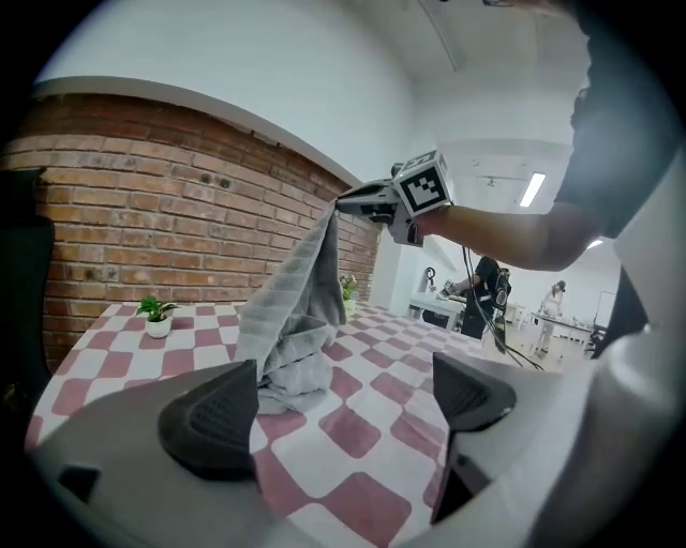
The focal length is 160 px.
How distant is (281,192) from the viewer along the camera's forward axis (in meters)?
0.631

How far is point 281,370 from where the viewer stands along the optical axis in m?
0.212

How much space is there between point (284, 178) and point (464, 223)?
28.00 inches

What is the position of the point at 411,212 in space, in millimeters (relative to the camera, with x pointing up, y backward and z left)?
(96, -219, -95)

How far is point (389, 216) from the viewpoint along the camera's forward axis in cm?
25.8

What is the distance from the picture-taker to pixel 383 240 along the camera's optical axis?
124.0 cm

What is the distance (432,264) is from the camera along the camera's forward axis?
2.608 m

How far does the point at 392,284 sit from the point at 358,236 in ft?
1.435

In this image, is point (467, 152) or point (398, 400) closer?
point (398, 400)

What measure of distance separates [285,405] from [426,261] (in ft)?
8.271

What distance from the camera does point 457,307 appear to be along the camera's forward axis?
1.426m

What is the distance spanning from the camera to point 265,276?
0.662 metres

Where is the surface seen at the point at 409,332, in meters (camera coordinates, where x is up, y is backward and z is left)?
(-0.227, -0.623, -0.261)

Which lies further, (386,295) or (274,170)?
(386,295)

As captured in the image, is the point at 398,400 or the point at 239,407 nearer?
the point at 239,407

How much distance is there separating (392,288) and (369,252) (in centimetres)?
32.4

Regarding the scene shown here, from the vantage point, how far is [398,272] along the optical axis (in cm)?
117.5

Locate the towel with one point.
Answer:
(292,311)
